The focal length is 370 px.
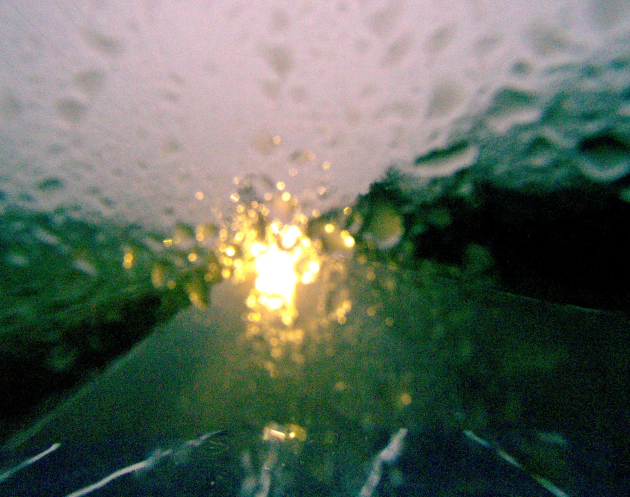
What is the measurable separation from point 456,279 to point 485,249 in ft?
20.4

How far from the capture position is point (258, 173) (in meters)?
65.2

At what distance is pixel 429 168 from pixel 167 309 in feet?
101

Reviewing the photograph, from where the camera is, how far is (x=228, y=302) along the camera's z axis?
9.81 metres

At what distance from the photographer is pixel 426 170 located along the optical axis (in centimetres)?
3501

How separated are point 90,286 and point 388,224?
2528 cm

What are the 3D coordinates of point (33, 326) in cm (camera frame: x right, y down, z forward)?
(-984, 272, 1212)

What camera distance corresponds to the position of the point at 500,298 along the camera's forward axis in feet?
32.2

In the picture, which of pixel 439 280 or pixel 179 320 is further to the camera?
pixel 439 280

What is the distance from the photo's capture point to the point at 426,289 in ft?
38.0

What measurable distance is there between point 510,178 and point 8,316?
76.9 ft

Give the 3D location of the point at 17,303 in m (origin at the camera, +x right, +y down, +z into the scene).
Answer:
(-14.71, 2.74, 17.04)

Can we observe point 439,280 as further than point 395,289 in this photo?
Yes

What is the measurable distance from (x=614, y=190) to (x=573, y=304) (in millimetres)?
6644

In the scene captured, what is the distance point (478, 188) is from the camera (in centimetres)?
1974

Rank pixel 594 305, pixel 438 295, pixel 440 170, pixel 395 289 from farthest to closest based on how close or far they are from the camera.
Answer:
pixel 440 170
pixel 395 289
pixel 438 295
pixel 594 305

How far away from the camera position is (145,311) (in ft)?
29.7

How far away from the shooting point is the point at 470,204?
19.6 meters

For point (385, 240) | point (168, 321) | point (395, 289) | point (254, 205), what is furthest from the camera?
point (254, 205)

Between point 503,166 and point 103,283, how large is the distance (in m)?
24.2

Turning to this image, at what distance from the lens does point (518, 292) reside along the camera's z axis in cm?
1048

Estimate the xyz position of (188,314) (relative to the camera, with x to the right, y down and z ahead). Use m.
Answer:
(-2.99, 1.55, 8.48)

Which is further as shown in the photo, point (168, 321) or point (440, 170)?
point (440, 170)
